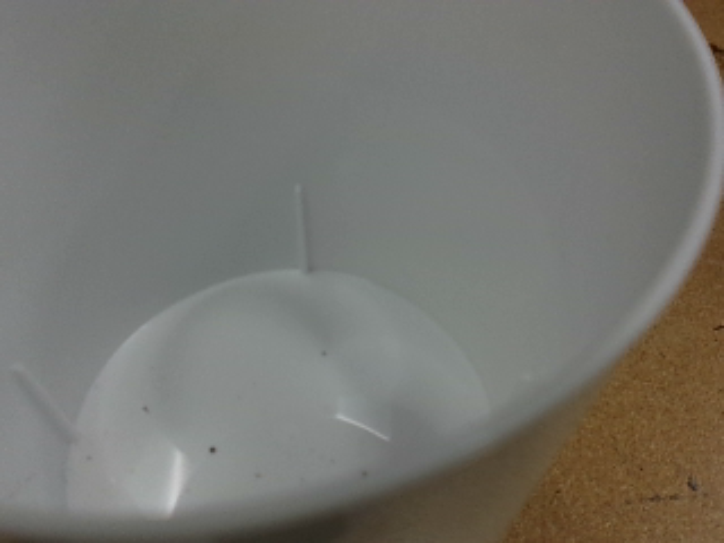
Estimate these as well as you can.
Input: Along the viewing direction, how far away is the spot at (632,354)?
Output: ~396 millimetres
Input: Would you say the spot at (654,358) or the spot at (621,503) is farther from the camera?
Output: the spot at (654,358)
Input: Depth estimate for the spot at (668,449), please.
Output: ~356 millimetres
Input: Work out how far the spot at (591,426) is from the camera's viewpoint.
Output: ~362 millimetres
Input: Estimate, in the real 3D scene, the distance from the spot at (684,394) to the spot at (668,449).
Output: ~38 millimetres
